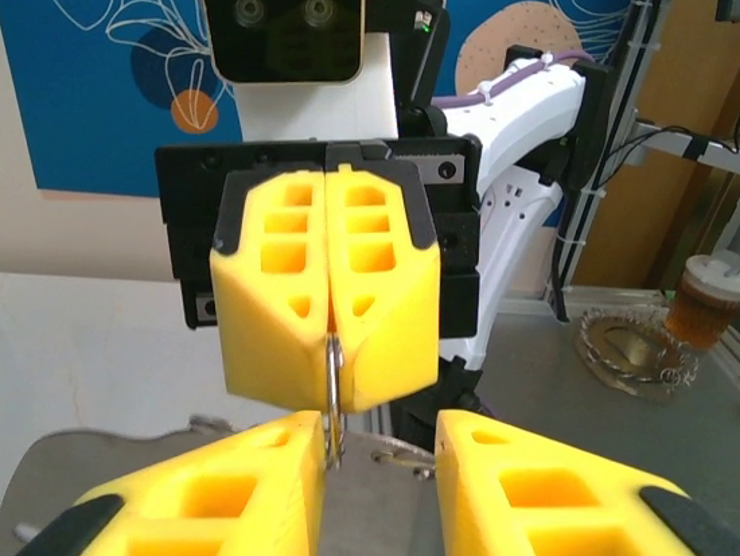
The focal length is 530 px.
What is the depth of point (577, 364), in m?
0.742
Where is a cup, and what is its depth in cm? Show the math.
Pixel: (716, 284)
Opposite edges: (675, 336), (736, 254)
Size in the image = sqrt((736 - 675)**2 + (336 - 254)**2) = 102 px
True size ~ 14.7 cm
Distance = focal length * true size / size in the image = 530 * 14.7 / 102 = 76.4 cm
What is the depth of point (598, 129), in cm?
46.3
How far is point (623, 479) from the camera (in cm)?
6.7
